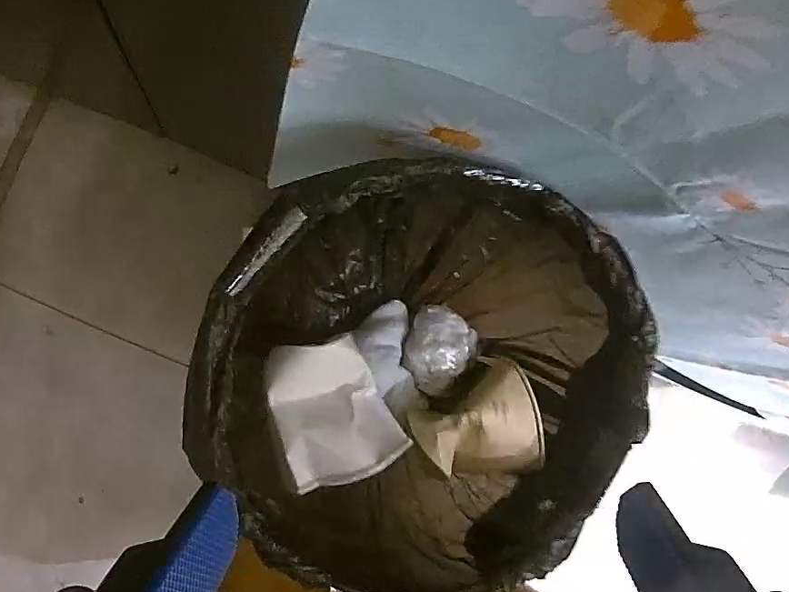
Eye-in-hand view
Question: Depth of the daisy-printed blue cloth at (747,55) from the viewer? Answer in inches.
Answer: 4.1 in

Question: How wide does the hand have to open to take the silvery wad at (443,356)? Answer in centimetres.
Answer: 5.2 cm

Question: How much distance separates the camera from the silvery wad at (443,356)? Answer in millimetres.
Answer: 374 mm

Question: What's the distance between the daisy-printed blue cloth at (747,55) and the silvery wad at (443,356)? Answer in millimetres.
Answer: 288 mm

